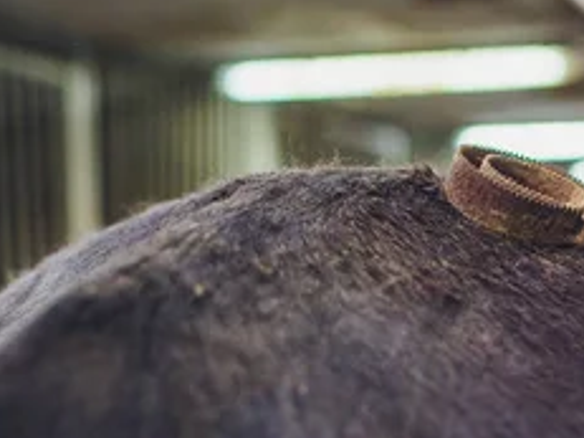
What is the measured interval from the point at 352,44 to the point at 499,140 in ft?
16.1

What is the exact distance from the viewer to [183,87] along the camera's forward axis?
25.6ft

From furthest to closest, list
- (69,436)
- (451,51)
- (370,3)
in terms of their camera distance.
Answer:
(451,51), (370,3), (69,436)

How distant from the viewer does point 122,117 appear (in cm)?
745

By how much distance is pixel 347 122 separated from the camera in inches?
386

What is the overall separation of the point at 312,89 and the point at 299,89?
0.33 feet

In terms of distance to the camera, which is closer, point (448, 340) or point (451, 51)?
point (448, 340)

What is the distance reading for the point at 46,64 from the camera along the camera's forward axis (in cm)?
683

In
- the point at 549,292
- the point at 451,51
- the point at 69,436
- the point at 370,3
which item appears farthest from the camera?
the point at 451,51

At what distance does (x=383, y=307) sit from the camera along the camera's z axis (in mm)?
863

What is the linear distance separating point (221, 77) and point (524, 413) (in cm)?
710

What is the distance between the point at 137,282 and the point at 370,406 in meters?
0.20

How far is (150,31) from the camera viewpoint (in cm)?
662

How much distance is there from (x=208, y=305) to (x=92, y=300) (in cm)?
9

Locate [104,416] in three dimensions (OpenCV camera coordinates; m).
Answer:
(-0.13, 0.14, 0.75)

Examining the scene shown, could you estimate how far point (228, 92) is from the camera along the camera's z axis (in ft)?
26.8

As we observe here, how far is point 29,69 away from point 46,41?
0.66ft

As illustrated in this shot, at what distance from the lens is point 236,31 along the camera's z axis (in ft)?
21.5

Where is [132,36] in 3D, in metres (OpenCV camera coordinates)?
(-0.96, -1.10, 6.77)

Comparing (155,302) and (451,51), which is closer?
(155,302)

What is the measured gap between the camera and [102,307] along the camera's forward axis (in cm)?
80

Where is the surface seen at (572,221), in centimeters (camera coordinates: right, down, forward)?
(26, 0, 98)

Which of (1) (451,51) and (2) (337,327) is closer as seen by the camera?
(2) (337,327)
